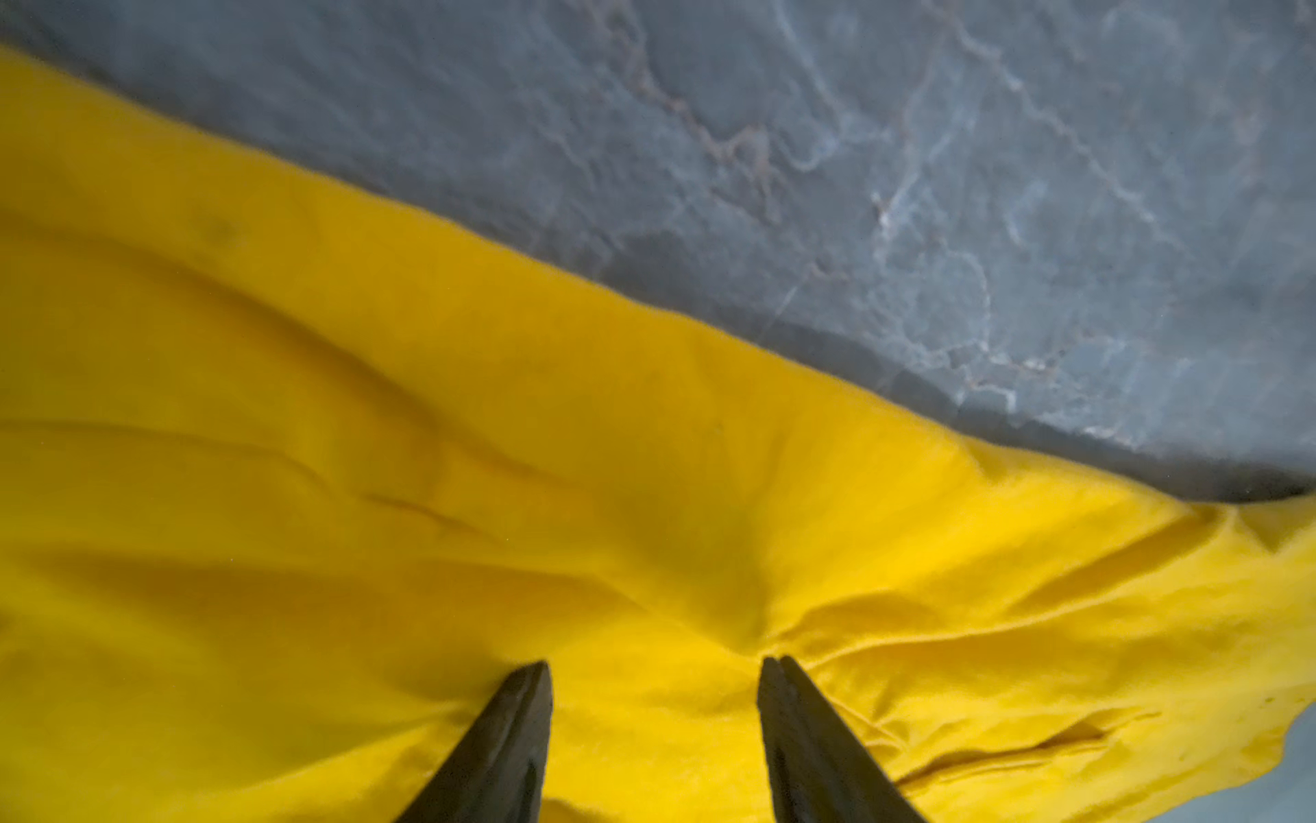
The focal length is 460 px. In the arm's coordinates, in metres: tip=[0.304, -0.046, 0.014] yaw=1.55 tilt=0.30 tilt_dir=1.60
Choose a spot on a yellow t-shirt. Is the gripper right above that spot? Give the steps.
Yellow t-shirt: pixel (372, 467)
Spot straight below the gripper: (648, 653)
Offset right in the image ≈ -0.042 m
Offset up in the image ≈ 0.048 m
Image right, in the arm's axes = (cos(yaw), sin(yaw)) = (cos(1.55), sin(1.55)) = (0.021, 1.000)
Image up, in the arm's axes = (-sin(yaw), cos(yaw)) = (-1.000, 0.021)
Move = offset right · image right + offset up · image up = -0.042 · (0.021, 1.000) + 0.048 · (-1.000, 0.021) = (-0.049, -0.041) m
Target = tip + move = (0.304, -0.046) + (-0.049, -0.041) = (0.255, -0.087) m
Length of the move = √((-0.049)² + (-0.041)²) = 0.064 m
Lined up (within 0.02 m)? 0.064 ≥ 0.02, so no
